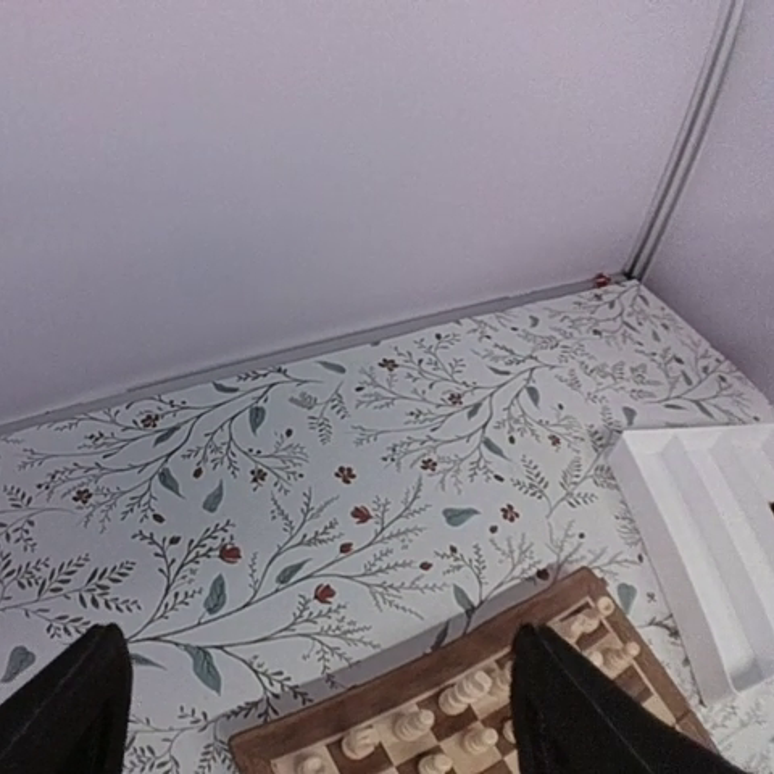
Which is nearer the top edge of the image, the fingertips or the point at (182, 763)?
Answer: the fingertips
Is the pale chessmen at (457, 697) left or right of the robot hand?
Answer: right
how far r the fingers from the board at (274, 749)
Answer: 0.235 m
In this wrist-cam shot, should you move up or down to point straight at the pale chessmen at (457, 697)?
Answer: down
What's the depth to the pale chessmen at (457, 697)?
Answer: 0.286 m
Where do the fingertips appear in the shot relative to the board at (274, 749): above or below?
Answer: above
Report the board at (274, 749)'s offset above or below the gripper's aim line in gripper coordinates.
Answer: down: 0.217 m
